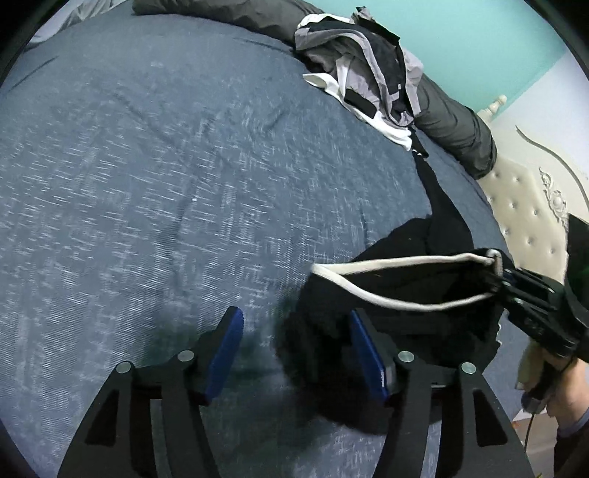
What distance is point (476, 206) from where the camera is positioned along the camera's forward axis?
2.271 feet

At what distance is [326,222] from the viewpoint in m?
0.226

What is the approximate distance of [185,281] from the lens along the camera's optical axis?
14.1 cm

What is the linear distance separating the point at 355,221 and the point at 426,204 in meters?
0.261

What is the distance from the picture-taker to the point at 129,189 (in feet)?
0.444

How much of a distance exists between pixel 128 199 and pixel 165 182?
0.034 metres

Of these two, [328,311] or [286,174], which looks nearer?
[328,311]

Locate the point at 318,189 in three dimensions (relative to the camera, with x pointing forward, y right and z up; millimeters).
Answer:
(242, 26, 68)

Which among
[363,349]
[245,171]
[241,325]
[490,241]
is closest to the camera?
[363,349]

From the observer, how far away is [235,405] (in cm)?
12.3

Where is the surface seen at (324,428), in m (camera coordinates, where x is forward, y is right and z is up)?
(0.140, 0.023, -0.140)

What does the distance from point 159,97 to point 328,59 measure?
45.3cm

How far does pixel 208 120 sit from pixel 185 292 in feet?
0.606

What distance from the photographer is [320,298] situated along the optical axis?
131 millimetres

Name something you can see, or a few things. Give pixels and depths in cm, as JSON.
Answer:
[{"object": "blue bedspread", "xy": [184, 184], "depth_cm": 16.3}]

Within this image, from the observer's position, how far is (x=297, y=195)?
220mm

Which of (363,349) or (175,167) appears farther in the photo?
(175,167)

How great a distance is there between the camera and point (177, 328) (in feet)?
0.417
